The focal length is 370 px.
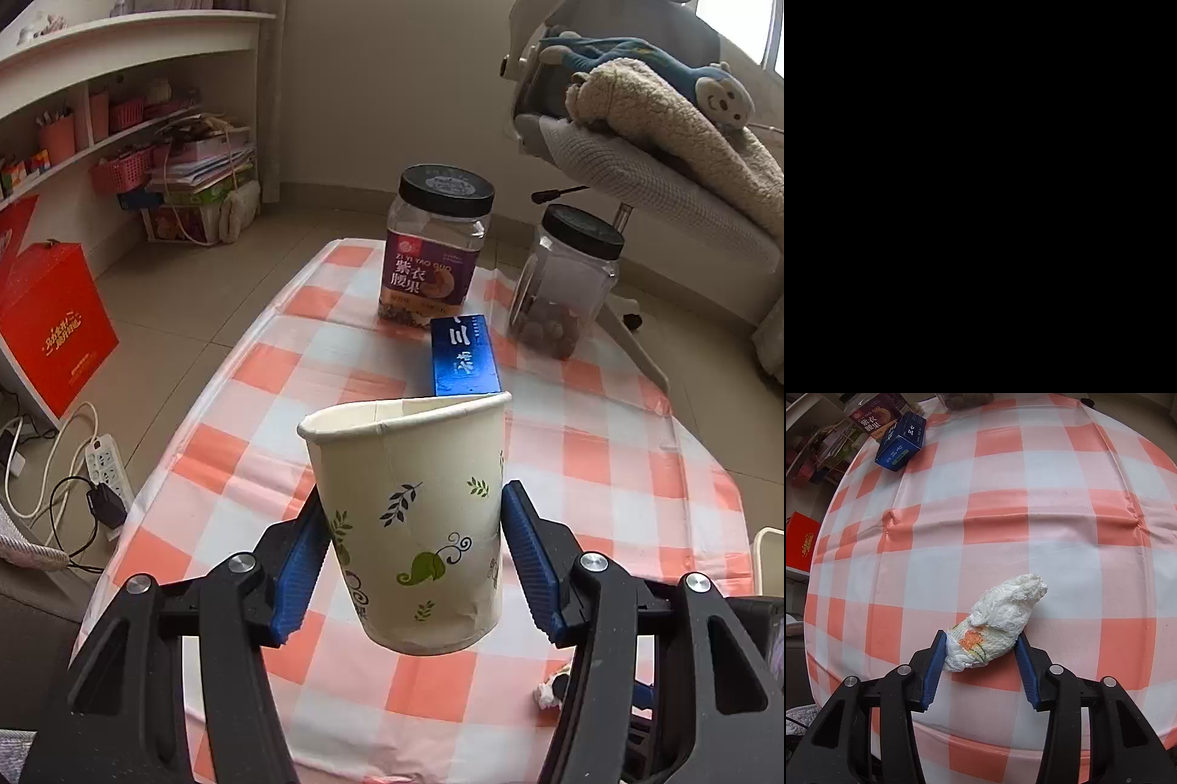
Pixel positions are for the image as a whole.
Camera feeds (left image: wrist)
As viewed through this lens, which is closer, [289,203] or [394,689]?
[394,689]

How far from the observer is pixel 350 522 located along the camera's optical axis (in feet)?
0.306

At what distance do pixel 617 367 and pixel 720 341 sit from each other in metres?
1.147

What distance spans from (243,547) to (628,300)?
105.3 cm

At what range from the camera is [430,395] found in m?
0.361

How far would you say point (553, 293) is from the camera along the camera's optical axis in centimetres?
36.0

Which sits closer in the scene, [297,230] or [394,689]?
[394,689]

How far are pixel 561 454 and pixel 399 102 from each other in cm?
113.4

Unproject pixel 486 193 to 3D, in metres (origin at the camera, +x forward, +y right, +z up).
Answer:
(0.310, 0.088, 0.191)

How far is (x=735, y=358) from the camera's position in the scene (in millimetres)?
952

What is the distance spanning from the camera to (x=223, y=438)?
12.14 inches

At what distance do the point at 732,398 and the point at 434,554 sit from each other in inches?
50.51

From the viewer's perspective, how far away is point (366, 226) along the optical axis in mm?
1165

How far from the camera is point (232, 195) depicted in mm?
943

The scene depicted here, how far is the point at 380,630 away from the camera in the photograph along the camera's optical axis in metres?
0.099

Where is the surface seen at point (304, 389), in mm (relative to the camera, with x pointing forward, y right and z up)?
(353, -85, 3)

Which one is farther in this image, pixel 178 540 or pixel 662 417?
pixel 662 417

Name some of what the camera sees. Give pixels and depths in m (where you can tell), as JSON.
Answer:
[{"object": "clear jar", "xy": [565, 284]}, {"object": "blue box", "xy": [466, 357], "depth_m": 0.334}, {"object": "red box", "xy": [53, 320]}, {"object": "orange-and-white checked tablecloth", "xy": [330, 362], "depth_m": 0.378}, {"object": "white paper cup", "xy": [415, 519], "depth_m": 0.090}, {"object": "power strip", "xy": [107, 471], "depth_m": 0.502}]
